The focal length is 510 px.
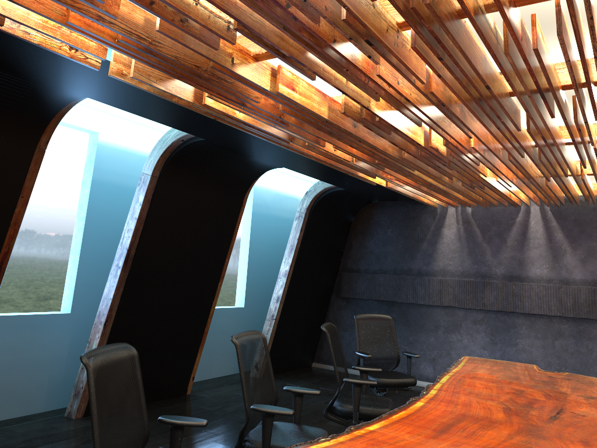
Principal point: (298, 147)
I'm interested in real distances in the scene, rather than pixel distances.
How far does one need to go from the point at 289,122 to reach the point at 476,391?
2733mm

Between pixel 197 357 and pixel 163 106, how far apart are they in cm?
403

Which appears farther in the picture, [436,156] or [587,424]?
[436,156]

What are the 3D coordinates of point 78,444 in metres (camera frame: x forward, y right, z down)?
(4.79, -2.06, 2.78)

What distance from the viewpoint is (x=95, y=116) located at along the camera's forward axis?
259 inches

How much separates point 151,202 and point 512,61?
4254 mm

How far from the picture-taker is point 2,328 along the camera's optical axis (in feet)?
17.8

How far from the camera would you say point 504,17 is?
241cm

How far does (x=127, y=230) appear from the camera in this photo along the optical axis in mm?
5766

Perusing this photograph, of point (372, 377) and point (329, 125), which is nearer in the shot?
point (329, 125)

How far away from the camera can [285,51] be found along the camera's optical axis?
293cm

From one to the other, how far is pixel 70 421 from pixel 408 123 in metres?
4.71

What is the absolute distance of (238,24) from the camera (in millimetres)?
2684

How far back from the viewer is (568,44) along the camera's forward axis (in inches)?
109

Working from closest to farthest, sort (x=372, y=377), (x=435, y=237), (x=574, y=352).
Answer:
(x=372, y=377), (x=574, y=352), (x=435, y=237)

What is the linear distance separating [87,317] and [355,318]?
3.31 m

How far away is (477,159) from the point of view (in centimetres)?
522

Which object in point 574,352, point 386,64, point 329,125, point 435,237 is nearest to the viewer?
point 386,64

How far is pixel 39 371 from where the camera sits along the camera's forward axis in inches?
225

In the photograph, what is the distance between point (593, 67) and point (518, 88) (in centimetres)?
64

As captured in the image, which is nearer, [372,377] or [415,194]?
[372,377]

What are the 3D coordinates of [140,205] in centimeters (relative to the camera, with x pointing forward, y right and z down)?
(575, -178, 66)

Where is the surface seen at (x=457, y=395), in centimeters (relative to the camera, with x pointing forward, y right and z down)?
(405, 126, 197)
